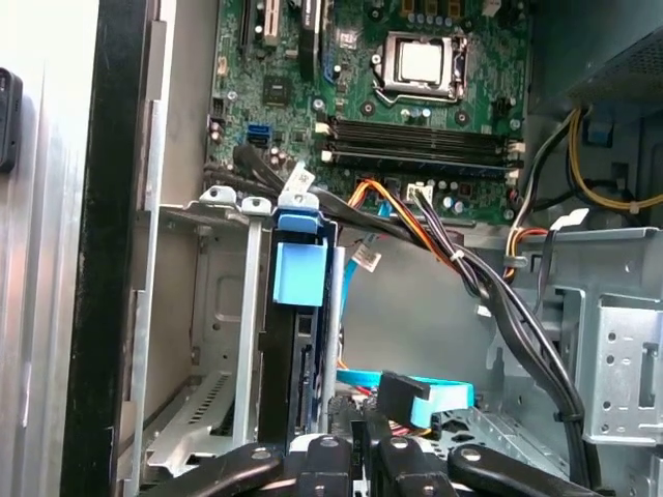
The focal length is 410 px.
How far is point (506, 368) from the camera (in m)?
0.28
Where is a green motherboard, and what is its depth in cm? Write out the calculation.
Position in the image: (263, 90)
Endpoints: (212, 88), (522, 114)
Size in the image = sqrt((522 - 212)^2 + (114 - 88)^2) = 311 px
Real size: about 24.4 cm
Depth = focal length * real size / size in the image = 410 * 24.4 / 311 = 32.2 cm
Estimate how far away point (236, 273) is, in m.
0.33
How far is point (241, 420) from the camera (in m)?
0.18
